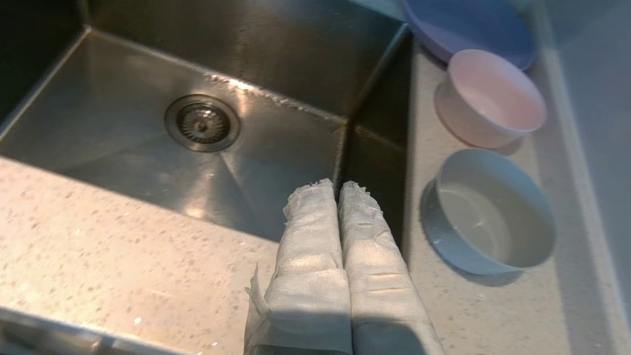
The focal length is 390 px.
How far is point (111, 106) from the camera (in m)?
0.609
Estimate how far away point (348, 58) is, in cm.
62.9
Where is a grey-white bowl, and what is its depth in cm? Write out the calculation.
Location: (490, 211)
Edge pixels: (422, 220), (547, 202)
Size in the image = √((547 - 422)² + (220 - 202)²) = 126 px
Real size ≈ 12.2 cm
Depth = focal length · real size / size in the image = 390 · 12.2 / 126 = 37.8 cm
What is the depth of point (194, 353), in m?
0.255
